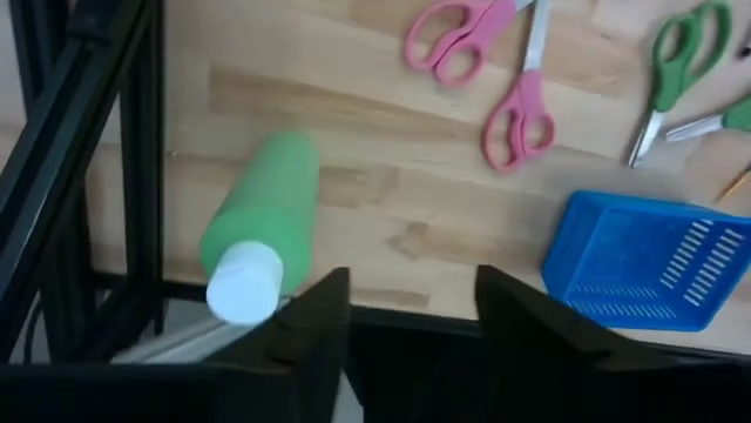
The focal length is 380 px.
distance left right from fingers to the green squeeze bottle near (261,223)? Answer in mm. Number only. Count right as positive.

-62

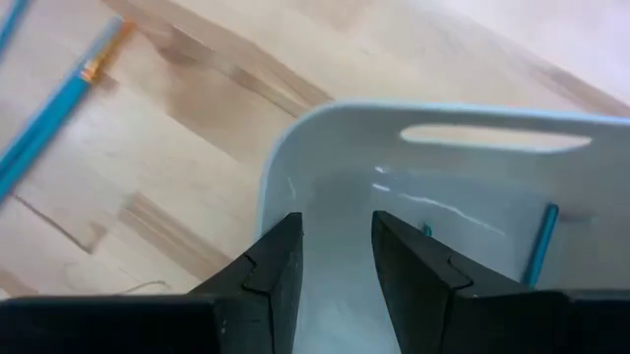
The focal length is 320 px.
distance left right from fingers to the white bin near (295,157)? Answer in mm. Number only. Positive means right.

-20

